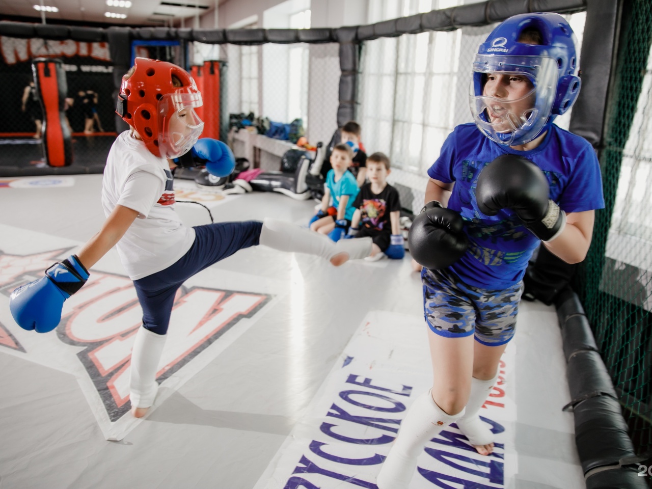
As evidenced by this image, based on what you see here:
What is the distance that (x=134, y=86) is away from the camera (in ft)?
4.16

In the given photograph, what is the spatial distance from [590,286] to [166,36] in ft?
17.8

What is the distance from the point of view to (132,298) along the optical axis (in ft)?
8.21

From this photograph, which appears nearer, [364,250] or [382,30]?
[364,250]

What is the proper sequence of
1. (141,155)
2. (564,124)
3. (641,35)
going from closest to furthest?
(141,155) < (641,35) < (564,124)

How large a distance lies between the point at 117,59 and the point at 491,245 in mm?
5756

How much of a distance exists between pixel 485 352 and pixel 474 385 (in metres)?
0.15

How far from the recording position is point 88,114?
11.9 metres

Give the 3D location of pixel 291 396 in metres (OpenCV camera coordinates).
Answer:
(-0.14, 0.60, 1.75)

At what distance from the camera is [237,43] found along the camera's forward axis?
531 centimetres

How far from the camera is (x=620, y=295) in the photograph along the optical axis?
2.52m

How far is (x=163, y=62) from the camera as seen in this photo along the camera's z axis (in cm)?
131

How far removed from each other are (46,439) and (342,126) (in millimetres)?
3966

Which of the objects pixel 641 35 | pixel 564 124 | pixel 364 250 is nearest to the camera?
pixel 364 250

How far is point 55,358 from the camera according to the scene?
1924mm

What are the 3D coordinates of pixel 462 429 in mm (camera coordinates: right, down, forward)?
(471, 636, 1544)

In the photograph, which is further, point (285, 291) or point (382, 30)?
point (382, 30)

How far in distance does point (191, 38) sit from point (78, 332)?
15.2 ft

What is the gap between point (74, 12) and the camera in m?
12.5

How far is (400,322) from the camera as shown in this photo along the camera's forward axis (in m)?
2.40

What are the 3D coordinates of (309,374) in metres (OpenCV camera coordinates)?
(-0.07, 0.56, 1.91)

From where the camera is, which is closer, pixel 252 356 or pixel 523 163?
pixel 523 163

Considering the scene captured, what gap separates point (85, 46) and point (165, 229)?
13689mm
